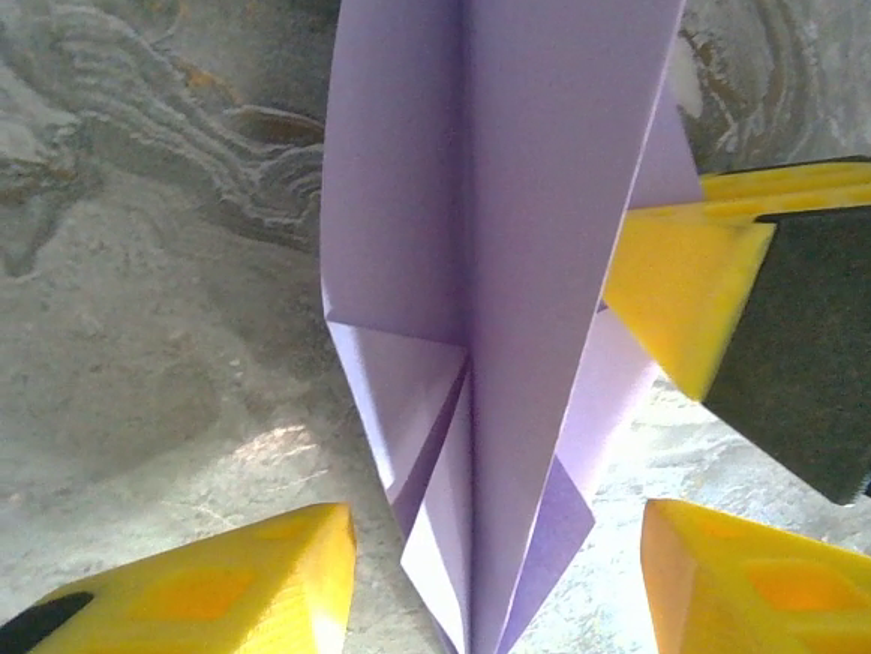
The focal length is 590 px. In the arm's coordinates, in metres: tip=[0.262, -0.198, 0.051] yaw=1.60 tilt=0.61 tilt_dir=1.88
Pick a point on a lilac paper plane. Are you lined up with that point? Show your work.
Lilac paper plane: at (438, 330)
Where the gripper would land, going straight down: (423, 466)
Error right in the picture ≈ 0.004 m
Error up in the picture ≈ 0.027 m
Picture right, in the arm's axes = (cos(yaw), sin(yaw)) = (cos(1.60), sin(1.60)) = (-0.029, 1.000)
Picture up, in the arm's axes = (-sin(yaw), cos(yaw)) = (-1.000, -0.029)
Move = error right · picture right + error up · picture up = 0.004 · (-0.029, 1.000) + 0.027 · (-1.000, -0.029) = (-0.027, 0.003) m
Goal = tip + move = (0.262, -0.198) + (-0.027, 0.003) = (0.235, -0.195) m
Distance to move = √((-0.027)² + 0.003²) = 0.027 m
Lined up (within 0.02 m)? 0.027 ≥ 0.02, so no
